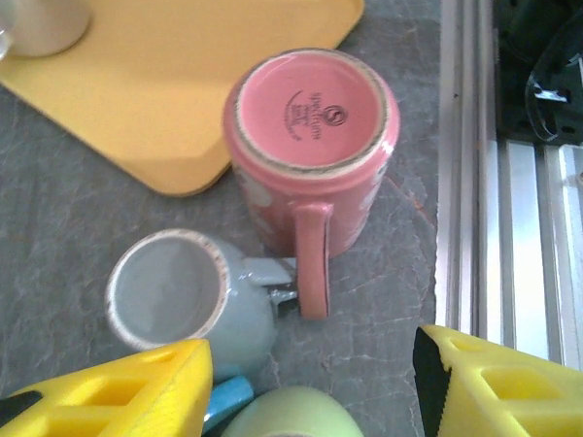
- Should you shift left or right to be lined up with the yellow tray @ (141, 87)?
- left
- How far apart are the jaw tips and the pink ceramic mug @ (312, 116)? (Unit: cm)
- approximately 11.9 cm
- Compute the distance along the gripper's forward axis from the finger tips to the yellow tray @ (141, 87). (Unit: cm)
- approximately 27.0 cm
